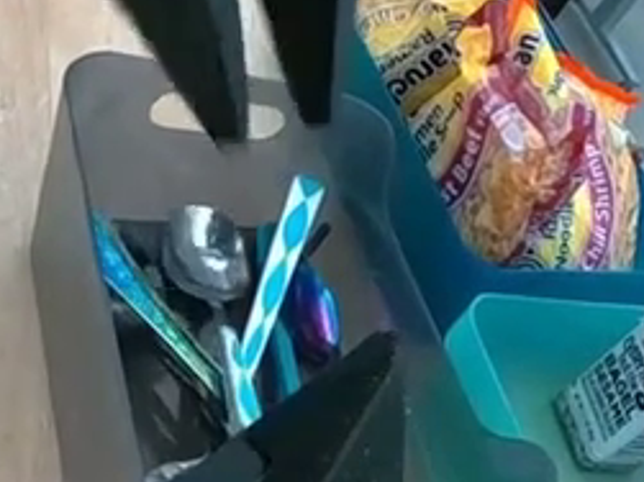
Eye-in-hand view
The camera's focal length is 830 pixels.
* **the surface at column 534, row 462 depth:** 27.6 cm
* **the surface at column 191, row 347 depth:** 31.1 cm
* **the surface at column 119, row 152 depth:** 34.8 cm
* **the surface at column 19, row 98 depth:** 39.6 cm
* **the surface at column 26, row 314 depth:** 32.4 cm
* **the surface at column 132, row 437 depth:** 22.1 cm
